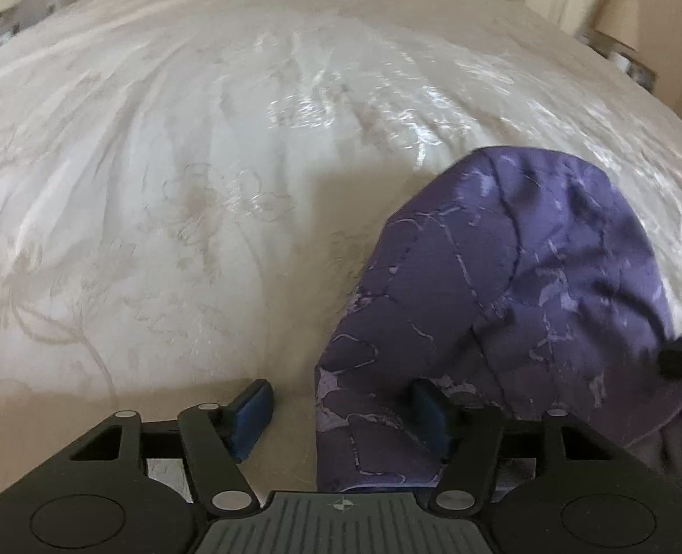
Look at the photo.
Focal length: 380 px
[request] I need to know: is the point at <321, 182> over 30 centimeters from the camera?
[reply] No
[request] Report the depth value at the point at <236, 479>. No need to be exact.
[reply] Around 6 centimeters
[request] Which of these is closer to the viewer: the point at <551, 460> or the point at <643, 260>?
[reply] The point at <551, 460>
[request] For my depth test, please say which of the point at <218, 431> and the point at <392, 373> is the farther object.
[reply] The point at <392, 373>
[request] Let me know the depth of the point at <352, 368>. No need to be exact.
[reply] Around 12 centimeters
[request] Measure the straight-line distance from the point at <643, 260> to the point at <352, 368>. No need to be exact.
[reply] Around 18 centimeters
